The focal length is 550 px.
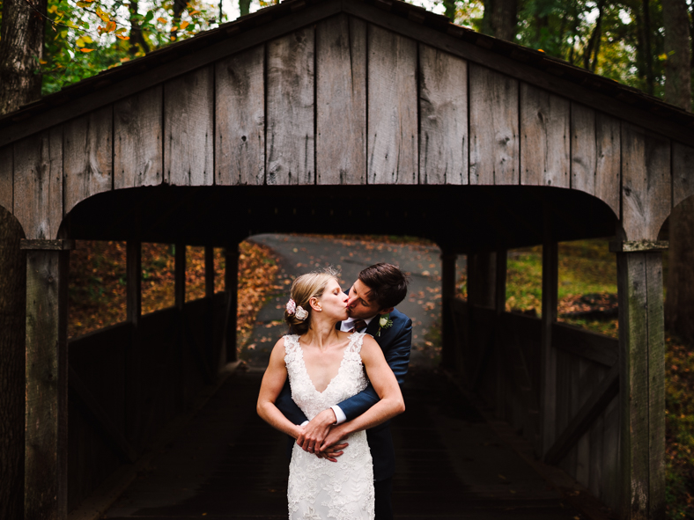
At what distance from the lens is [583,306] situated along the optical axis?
13.7 meters

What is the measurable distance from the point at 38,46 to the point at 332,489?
4541 mm

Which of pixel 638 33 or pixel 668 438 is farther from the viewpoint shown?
pixel 638 33

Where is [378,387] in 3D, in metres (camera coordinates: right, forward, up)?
(0.15, 2.59, -0.60)

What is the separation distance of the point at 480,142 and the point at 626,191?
1.09 meters

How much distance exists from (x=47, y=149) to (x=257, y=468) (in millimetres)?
3795

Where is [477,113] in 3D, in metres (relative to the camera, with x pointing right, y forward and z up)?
(0.91, 3.80, 1.02)

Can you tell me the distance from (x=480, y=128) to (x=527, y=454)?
412 cm

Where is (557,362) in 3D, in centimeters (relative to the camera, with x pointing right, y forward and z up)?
(225, 587, -110)

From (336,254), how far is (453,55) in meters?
18.3

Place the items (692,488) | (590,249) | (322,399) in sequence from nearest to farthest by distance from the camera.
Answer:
(322,399)
(692,488)
(590,249)

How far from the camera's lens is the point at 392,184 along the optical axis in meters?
3.73

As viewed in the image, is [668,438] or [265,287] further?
[265,287]

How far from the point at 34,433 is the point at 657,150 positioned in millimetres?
4732

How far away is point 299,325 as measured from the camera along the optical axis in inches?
105

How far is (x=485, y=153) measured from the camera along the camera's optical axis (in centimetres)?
379

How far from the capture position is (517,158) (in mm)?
3795

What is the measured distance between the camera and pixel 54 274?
3.79 metres

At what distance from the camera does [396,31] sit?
3.76 metres

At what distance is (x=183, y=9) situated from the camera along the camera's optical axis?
284 inches

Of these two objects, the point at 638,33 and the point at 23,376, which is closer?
the point at 23,376

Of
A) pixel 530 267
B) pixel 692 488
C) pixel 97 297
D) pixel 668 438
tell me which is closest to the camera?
pixel 692 488

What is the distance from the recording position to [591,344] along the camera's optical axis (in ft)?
16.3
